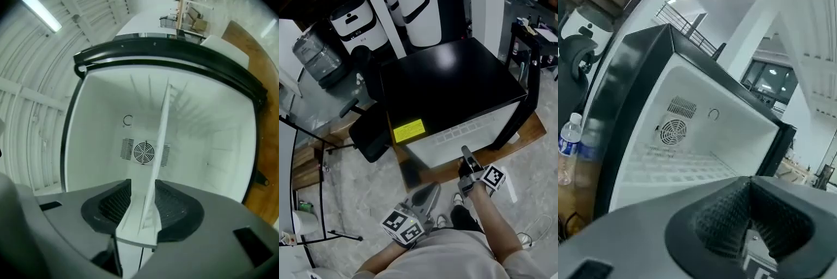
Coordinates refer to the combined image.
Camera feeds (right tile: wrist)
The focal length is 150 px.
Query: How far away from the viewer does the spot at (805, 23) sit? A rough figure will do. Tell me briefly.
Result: That's 133 centimetres.
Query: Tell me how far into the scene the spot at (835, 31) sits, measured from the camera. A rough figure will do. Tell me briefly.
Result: Its depth is about 105 centimetres.
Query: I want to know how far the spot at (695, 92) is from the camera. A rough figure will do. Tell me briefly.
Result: Around 42 centimetres.
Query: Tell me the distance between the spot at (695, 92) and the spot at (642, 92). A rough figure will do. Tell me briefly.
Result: Around 29 centimetres, point to point.
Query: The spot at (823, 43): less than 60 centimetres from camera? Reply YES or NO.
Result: NO
